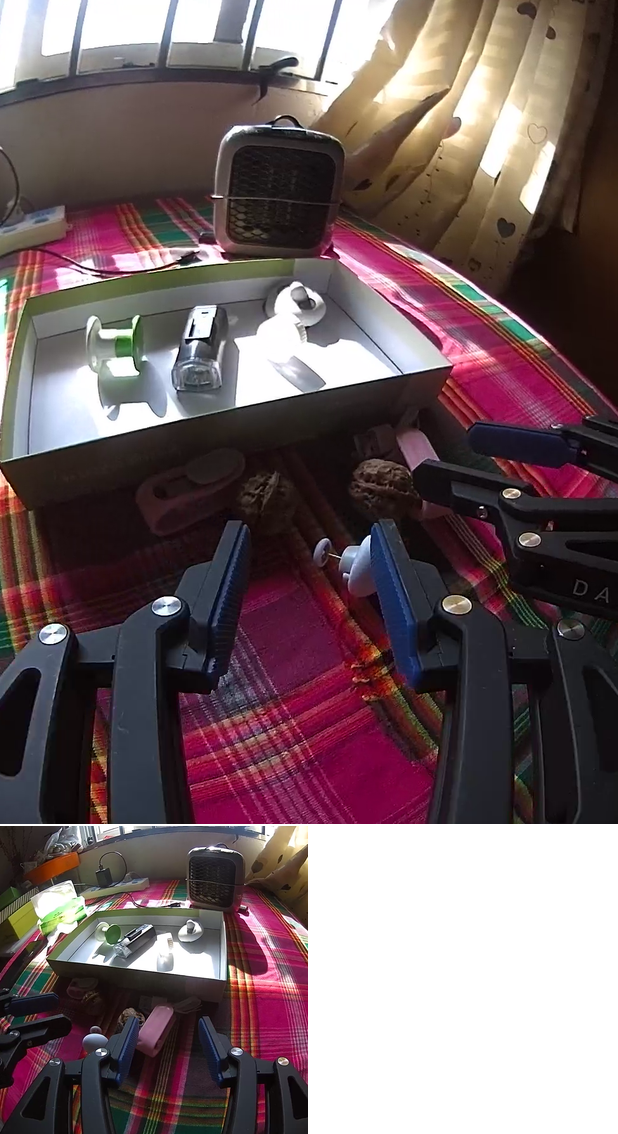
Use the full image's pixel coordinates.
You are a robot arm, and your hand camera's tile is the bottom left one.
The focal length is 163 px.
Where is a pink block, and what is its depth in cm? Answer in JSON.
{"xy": [157, 1030], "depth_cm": 12.8}
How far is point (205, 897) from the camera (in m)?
0.284
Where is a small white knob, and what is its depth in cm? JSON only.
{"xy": [93, 1040], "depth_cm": 12.4}
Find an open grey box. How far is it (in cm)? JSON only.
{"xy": [142, 982], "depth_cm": 16.6}
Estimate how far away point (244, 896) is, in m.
0.378
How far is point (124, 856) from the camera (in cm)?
51.0
